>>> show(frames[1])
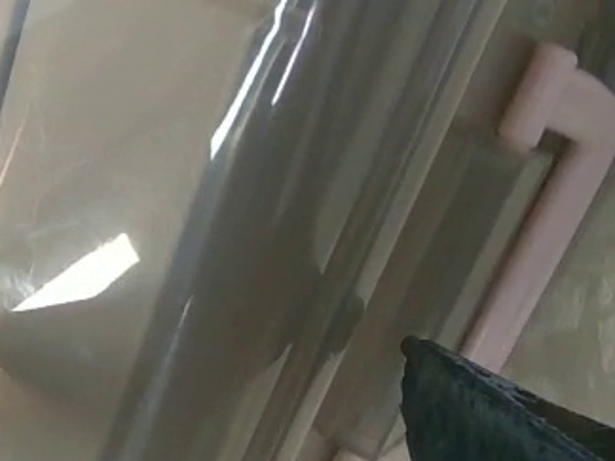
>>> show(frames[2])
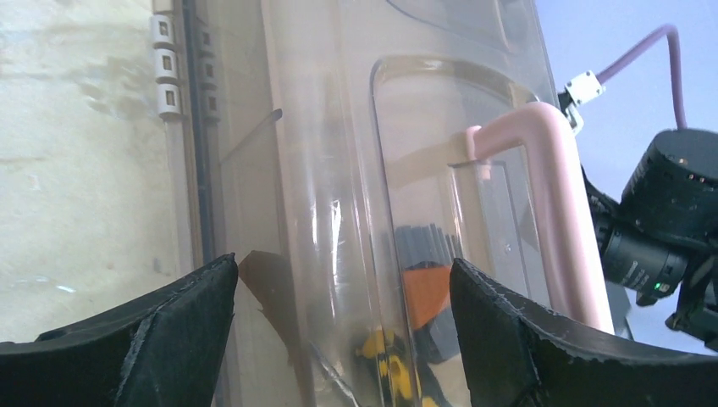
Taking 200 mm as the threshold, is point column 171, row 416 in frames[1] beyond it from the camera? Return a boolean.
false

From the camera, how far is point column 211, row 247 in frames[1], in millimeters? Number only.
129

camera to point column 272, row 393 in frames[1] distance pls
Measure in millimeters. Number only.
146

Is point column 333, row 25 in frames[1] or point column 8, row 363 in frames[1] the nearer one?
point column 333, row 25 in frames[1]

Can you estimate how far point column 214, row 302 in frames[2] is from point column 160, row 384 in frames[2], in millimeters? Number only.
34

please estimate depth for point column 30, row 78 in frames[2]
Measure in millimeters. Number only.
238

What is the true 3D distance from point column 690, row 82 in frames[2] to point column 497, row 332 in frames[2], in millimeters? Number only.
623

